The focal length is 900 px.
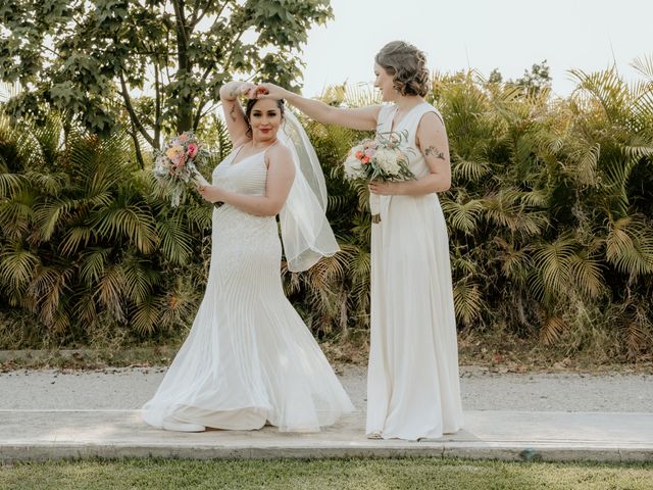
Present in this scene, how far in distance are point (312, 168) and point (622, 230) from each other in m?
5.26

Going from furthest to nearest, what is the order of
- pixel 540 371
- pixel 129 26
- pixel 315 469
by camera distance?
1. pixel 129 26
2. pixel 540 371
3. pixel 315 469

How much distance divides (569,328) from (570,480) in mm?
5404

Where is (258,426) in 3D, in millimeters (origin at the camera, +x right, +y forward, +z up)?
(-436, 5797, -1165)

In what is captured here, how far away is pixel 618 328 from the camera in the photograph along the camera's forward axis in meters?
10.3

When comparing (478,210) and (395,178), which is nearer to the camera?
(395,178)

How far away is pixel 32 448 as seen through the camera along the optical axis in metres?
5.42

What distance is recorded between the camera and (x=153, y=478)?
196 inches

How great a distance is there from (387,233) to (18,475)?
2592 mm

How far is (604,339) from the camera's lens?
10.0 meters

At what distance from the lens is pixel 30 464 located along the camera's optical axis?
5340mm

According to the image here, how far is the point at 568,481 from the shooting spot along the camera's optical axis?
4.97 m

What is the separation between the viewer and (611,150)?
33.9 feet

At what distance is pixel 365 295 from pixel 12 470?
579cm

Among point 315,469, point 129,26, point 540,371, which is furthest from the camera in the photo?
point 129,26

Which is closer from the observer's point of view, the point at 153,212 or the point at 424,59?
the point at 424,59

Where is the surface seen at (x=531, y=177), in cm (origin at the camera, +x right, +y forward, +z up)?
(242, 1066, 80)

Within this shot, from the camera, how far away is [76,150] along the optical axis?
11.2 m

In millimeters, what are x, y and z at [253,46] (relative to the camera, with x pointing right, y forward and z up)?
(-886, 10945, 2410)

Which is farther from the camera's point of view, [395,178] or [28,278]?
[28,278]

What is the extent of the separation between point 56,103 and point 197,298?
2.76 m

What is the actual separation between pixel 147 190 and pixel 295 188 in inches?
211

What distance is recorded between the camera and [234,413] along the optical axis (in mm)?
5730
